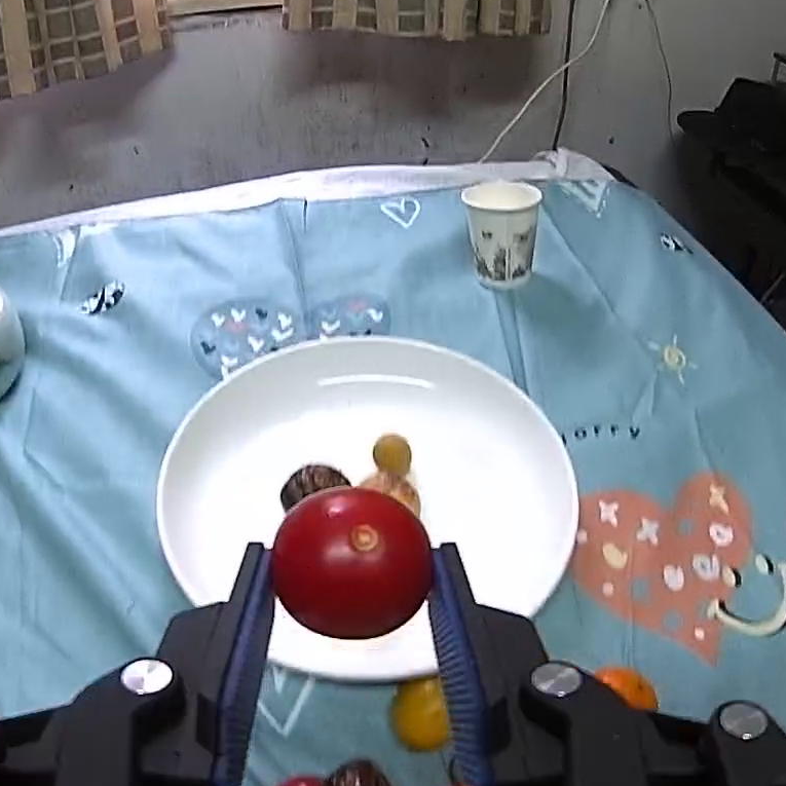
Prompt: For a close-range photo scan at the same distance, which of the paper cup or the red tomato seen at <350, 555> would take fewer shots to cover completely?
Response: The red tomato.

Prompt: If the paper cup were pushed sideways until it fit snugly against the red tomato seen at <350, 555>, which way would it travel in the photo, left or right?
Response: Left.

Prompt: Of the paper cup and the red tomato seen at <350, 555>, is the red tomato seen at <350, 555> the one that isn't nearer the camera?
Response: No.

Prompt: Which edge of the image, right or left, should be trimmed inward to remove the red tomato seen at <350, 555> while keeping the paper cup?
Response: Left.

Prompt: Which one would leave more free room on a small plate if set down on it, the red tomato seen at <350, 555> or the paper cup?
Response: The red tomato.

